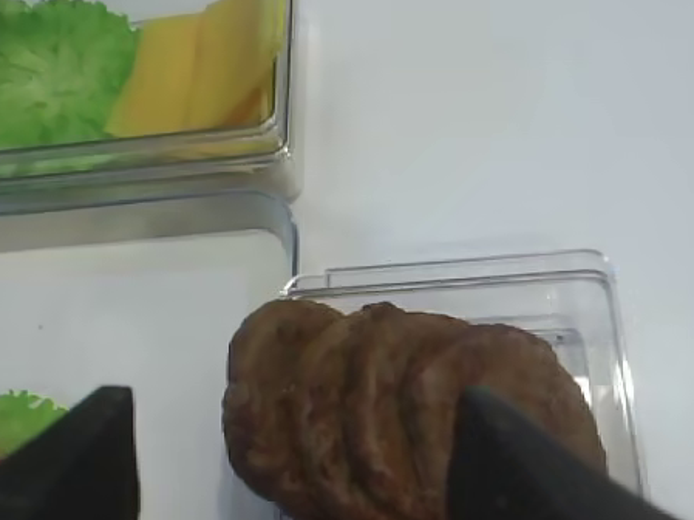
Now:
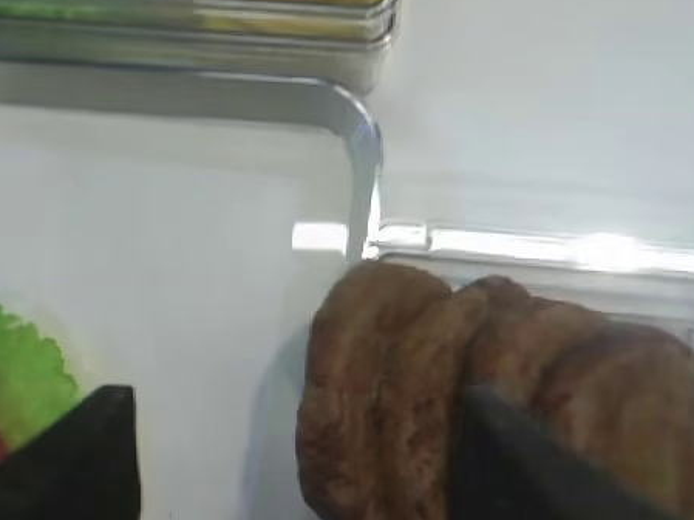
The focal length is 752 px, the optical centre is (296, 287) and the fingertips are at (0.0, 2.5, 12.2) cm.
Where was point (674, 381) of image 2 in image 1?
[526, 363]
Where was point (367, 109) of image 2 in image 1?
[285, 207]
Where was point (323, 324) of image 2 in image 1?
[237, 339]
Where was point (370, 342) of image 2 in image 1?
[274, 350]
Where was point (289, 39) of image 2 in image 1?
[217, 161]
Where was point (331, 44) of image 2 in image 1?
[247, 160]
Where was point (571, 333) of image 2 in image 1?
[434, 332]
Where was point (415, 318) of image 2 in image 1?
[314, 335]
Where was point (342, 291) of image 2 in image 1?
[252, 316]
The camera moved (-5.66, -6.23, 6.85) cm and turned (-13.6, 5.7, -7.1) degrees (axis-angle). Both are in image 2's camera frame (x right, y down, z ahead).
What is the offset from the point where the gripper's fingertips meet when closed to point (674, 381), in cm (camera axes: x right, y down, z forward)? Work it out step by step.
Match in image 1: (526, 363)
Lens distortion: small
Corrected for the turn = (526, 363) rotated by (13.6, -5.7, 7.1) degrees = (446, 207)
Parallax in x = 446 - 674 = -228 px
Pixels from centre = 446 - 296 = 150 px
Depth = (focal length · move right - pixels from centre · move ahead) / parallax = (752 · (-5.66) - 150 · 6.85) / (-228) = (-4256.32 - 1027.5) / (-228) = -5283.82 / (-228) = 23.2 cm
Right of the camera ≈ 11.5 cm
Down from the camera ≈ 2.9 cm
From the fingertips = (right, down, depth) - fingertips = (11.5, 2.9, 23.2) - (0.0, 2.5, 12.2) = (11.5, 0.4, 11.0) cm
Would the fingertips close on that exact spot? no
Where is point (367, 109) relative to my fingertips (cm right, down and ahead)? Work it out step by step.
Match in image 1: (285, 207)
Lens distortion: small
Corrected for the turn = (285, 207) rotated by (13.6, -5.7, 7.1) degrees = (229, 12)
Parallax in x = 229 - 367 = -138 px
Pixels from centre = 229 - 296 = -67 px
Depth = (focal length · move right - pixels from centre · move ahead) / parallax = (752 · (-5.66) - (-67) · 6.85) / (-138) = (-4256.32 - (-458.95)) / (-138) = -3797.37 / (-138) = 27.5 cm
Right of the camera = (x - centre x) · depth / focal length = (367 - 296) · 27.5 / 752 = 2.6 cm
Down from the camera = (y - centre y) · depth / focal length = (109 - 287) · 27.5 / 752 = -6.5 cm
From the fingertips = (right, down, depth) - fingertips = (2.6, -6.5, 27.5) - (0.0, 2.5, 12.2) = (2.6, -9.0, 15.3) cm
Would the fingertips close on that exact spot? no
